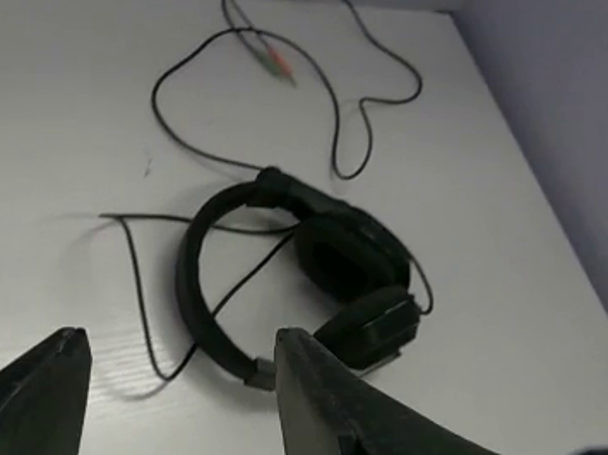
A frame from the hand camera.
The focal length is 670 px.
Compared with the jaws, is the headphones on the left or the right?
Right.

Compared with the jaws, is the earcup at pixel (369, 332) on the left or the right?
Right.

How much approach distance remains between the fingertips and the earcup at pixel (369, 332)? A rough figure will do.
Something like 17cm.

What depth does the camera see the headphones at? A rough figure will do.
Estimated at 49cm.

